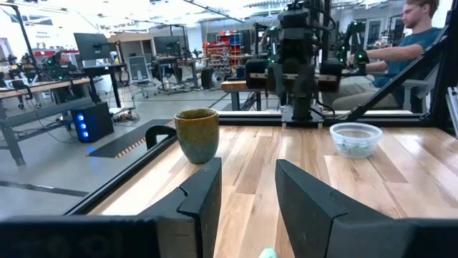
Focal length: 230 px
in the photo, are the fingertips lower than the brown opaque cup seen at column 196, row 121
Yes.
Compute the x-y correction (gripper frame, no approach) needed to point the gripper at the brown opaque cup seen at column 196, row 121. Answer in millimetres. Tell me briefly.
Go 85 millimetres left and 96 millimetres down.
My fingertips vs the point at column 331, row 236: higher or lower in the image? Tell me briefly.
In the image, the fingertips appear higher than the point at column 331, row 236.
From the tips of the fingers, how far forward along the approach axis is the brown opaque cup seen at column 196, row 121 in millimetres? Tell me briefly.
Approximately 379 millimetres.
